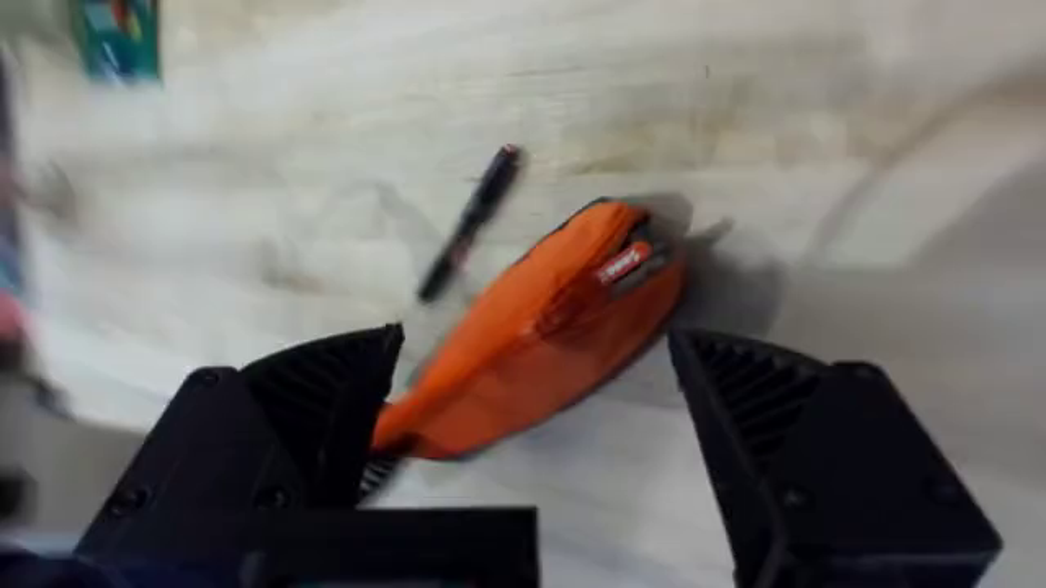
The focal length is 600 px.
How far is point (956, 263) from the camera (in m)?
0.268
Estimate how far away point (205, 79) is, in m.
0.560
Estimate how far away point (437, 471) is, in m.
0.454
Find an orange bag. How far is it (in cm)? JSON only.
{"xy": [567, 312], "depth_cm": 27.6}
